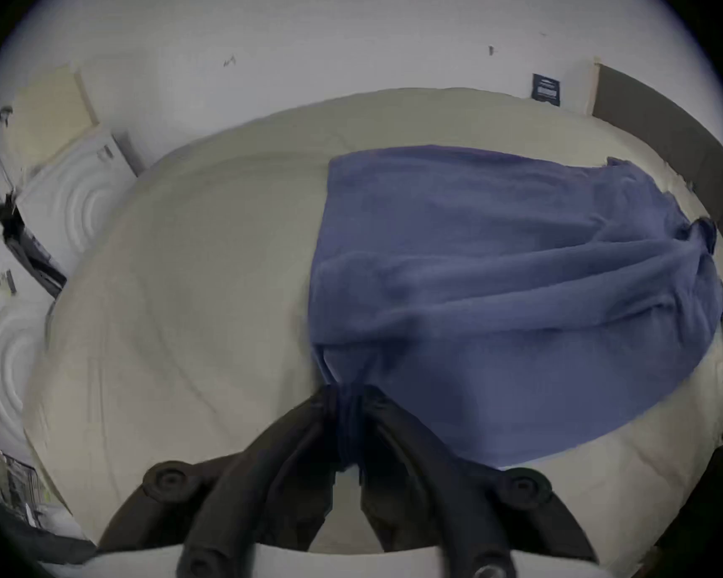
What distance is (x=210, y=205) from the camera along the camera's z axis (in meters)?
0.28

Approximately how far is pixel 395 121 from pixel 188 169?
1.615ft

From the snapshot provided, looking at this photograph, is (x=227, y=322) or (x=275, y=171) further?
(x=275, y=171)

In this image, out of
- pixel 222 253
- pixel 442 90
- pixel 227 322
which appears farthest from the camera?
pixel 442 90

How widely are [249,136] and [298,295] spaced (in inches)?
22.44

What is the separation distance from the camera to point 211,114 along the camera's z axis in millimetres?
666

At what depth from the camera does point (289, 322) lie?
0.530 ft

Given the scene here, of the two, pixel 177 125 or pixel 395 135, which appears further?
pixel 177 125

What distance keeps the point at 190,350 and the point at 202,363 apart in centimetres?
2.0

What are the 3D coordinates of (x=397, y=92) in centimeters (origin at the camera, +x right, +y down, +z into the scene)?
(12.8, -65.9, 61.8)

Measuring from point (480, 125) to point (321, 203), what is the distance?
371mm

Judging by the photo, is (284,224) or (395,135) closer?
(284,224)

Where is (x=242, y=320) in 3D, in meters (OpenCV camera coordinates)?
(-0.092, 0.024, 0.167)

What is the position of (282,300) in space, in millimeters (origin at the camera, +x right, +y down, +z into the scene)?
(-59, 9, 171)

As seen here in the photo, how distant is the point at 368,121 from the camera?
0.39 meters

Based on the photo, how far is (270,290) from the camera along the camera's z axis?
0.582ft

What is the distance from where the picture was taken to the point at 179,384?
145mm

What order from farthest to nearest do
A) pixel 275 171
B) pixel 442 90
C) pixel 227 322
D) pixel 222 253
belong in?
pixel 442 90, pixel 275 171, pixel 222 253, pixel 227 322

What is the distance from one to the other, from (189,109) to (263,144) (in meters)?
0.72

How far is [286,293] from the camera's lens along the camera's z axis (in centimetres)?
17.4

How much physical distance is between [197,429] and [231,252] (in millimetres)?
163

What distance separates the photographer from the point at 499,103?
0.49 m

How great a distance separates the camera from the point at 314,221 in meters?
0.21
